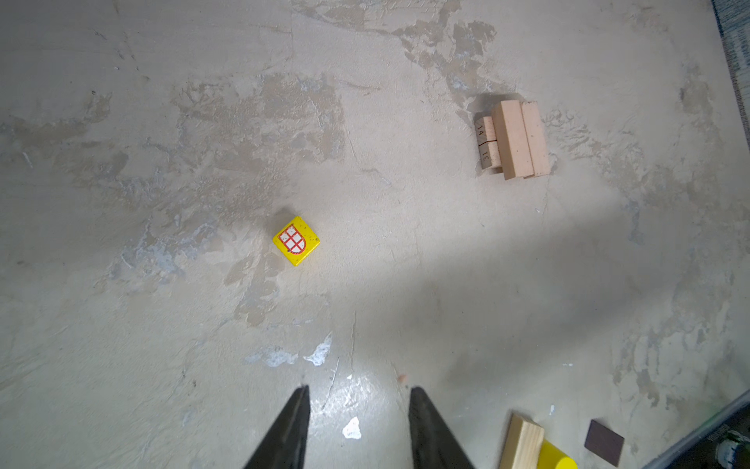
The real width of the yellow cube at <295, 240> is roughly 2.8 cm.
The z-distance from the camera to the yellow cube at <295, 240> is 21.5 cm.
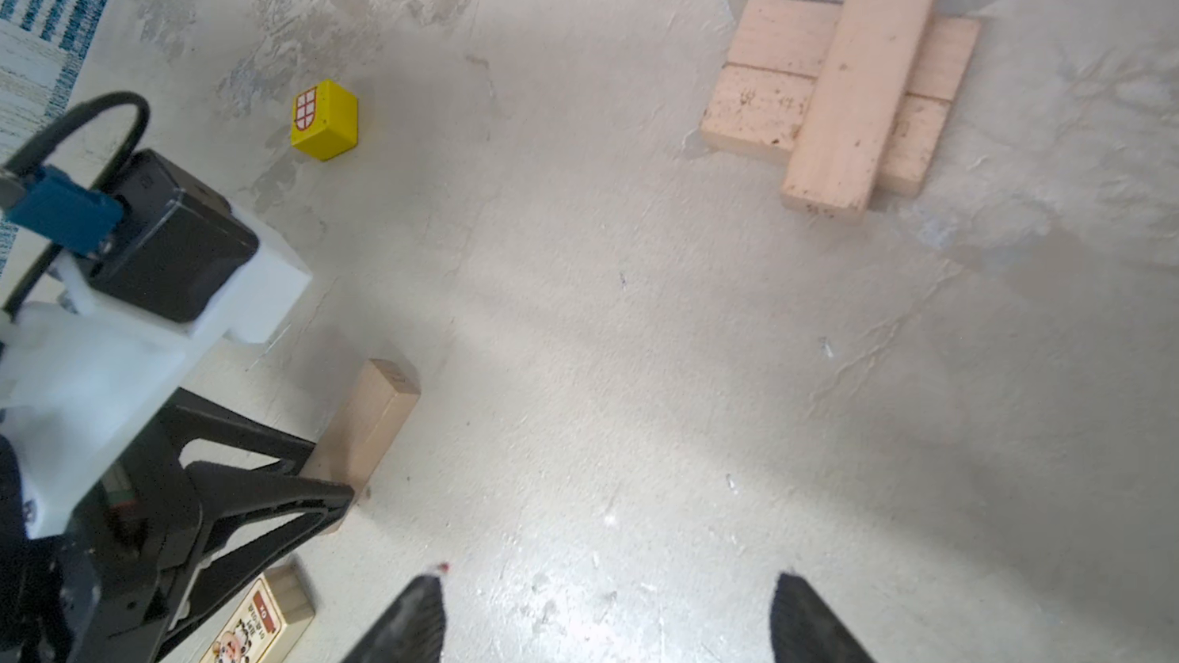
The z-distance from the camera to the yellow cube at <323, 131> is 27.9 cm.
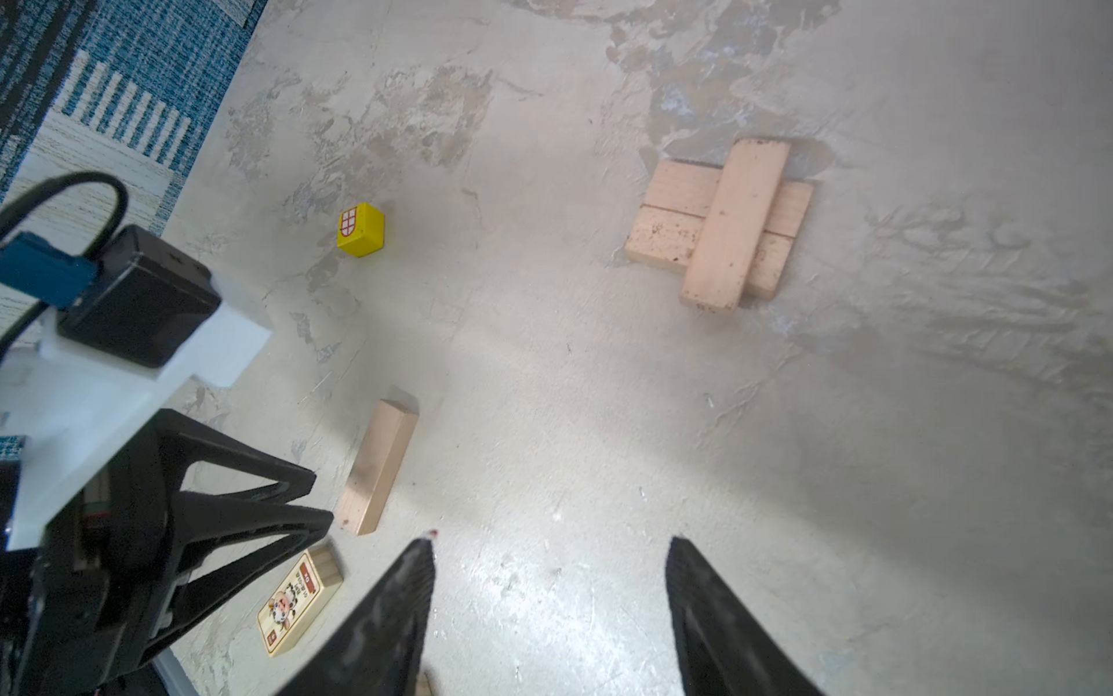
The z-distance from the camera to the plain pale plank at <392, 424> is 24.8 cm.
